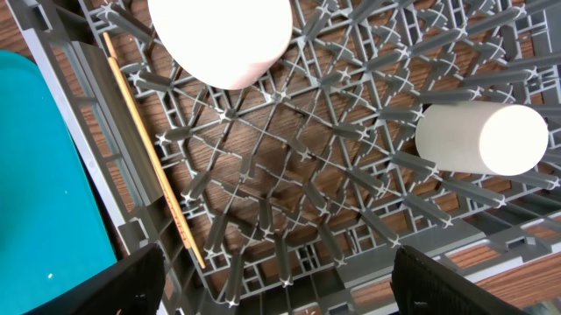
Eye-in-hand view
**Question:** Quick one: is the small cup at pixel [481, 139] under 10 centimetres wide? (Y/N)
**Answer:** Y

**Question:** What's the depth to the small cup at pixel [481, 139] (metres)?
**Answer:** The depth is 0.224 metres.

